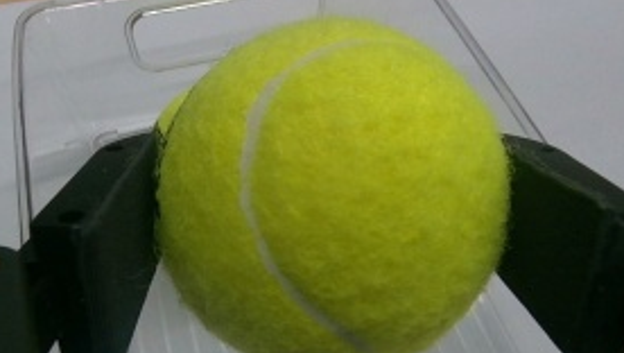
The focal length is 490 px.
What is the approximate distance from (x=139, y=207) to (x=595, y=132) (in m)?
0.253

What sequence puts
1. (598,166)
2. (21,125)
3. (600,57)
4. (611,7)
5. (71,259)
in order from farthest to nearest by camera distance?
1. (611,7)
2. (600,57)
3. (598,166)
4. (21,125)
5. (71,259)

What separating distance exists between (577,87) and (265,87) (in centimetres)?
25.7

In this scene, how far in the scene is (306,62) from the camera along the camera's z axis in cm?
8.7

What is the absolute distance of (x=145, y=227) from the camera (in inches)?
3.81

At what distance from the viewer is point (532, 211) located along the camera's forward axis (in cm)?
9.6

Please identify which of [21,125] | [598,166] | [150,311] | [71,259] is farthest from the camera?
[598,166]

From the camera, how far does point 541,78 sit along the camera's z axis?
0.287 m

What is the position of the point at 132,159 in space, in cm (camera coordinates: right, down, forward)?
(-3.5, -0.3, 9.4)

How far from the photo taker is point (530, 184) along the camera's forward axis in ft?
0.318

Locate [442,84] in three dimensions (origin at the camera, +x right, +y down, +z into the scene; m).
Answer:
(0.023, -0.016, 0.090)

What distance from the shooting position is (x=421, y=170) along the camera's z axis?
8.2cm

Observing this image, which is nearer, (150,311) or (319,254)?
(319,254)

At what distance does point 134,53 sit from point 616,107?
0.828 feet

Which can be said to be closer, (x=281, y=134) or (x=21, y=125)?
(x=281, y=134)

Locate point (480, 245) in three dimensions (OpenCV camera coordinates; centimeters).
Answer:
(3.0, 1.3, 9.0)

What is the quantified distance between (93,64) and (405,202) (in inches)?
9.29

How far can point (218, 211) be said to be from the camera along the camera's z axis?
84 mm

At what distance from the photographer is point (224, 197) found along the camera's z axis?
8.4cm

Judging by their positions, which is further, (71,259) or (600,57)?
(600,57)

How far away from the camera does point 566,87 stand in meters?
0.285

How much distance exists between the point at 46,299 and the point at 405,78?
7.0 cm
